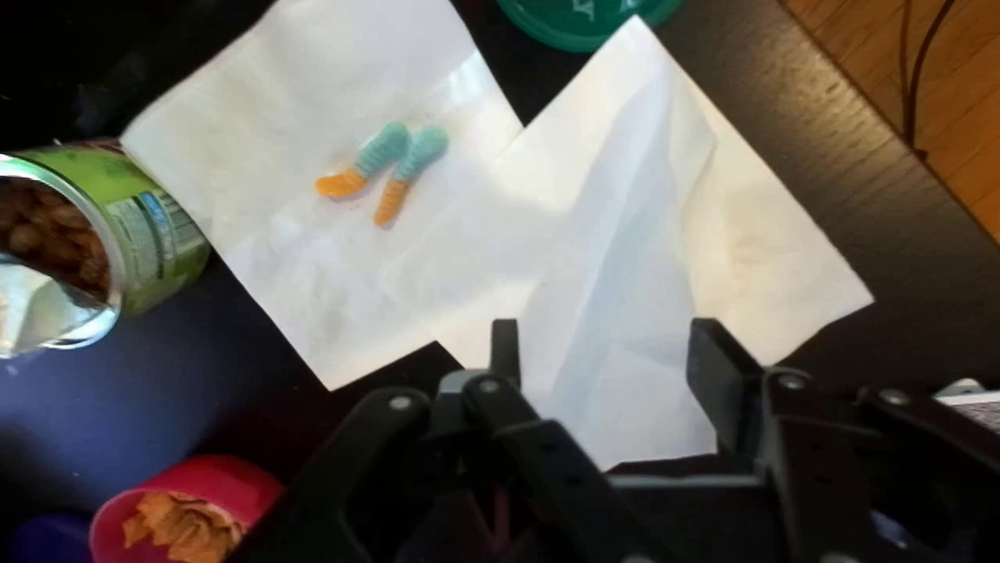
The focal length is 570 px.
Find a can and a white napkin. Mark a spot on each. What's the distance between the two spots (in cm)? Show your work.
Can: at (158, 249), depth: about 26.0 cm
White napkin: at (605, 229), depth: about 26.2 cm
Gap in the image plane: about 20.4 cm
Depth gap = 26.2 - 26.0 = 0.2 cm
Total distance = sqrt(gap in the image plane^2 + depth gap^2) = sqrt(20.4^2 + 0.2^2) = 20.4 cm
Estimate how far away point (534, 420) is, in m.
0.110
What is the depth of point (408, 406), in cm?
11.4
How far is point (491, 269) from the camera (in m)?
0.279
